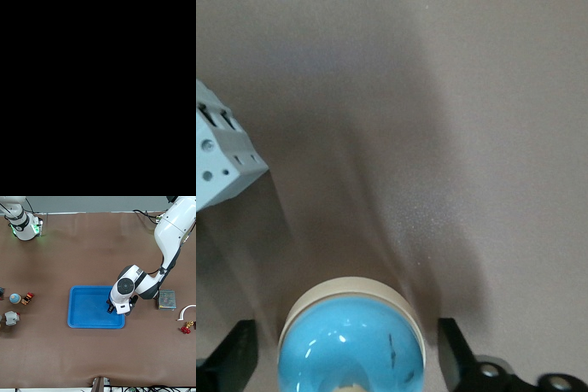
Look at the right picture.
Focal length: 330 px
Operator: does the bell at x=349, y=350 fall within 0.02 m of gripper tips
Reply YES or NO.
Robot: NO
